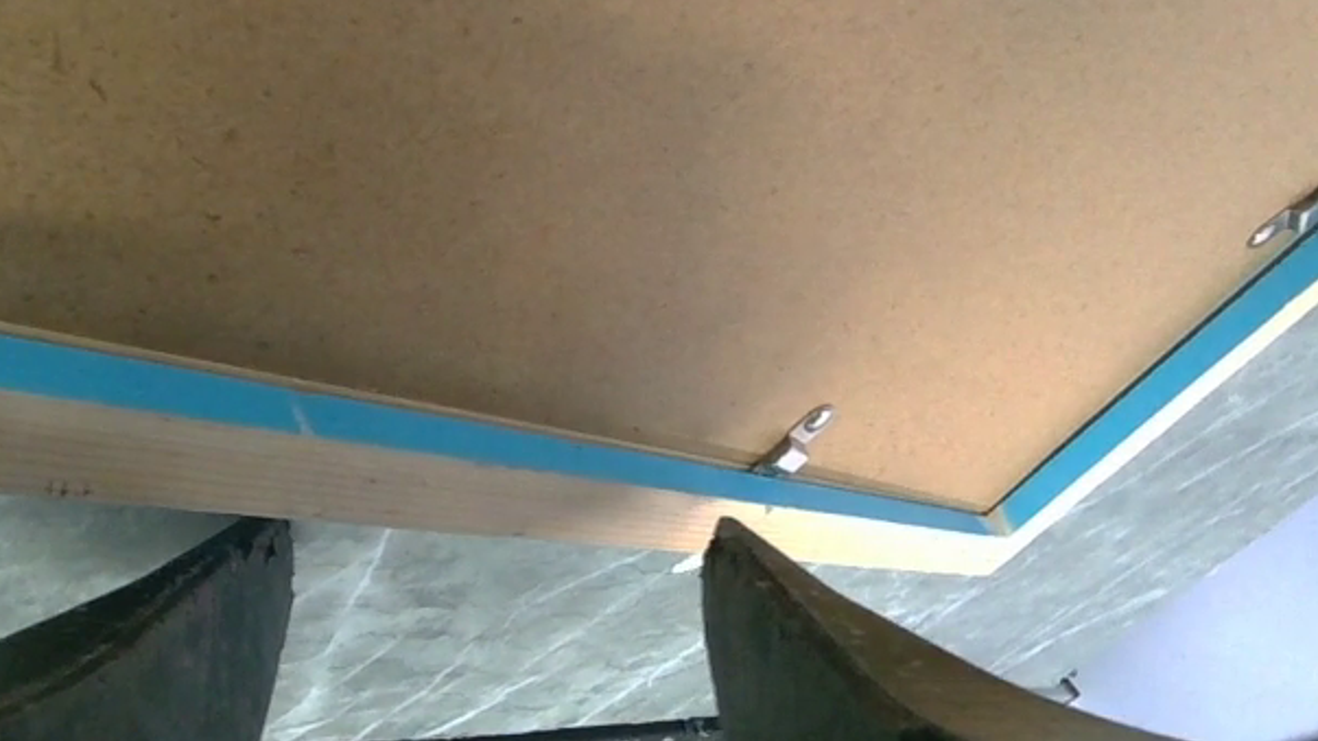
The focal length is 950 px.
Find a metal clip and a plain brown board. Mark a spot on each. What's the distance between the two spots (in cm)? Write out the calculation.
Metal clip: at (783, 462), depth ~ 19.8 cm
Plain brown board: at (648, 145), depth ~ 12.4 cm
Difference across the image ~ 6.2 cm
Depth difference = 19.8 - 12.4 = 7.4 cm
Total distance = sqrt(difference across the image**2 + depth difference**2) = sqrt(6.2**2 + 7.4**2) = 9.7 cm
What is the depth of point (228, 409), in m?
0.12
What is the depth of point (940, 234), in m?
0.16
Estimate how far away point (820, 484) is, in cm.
21.5
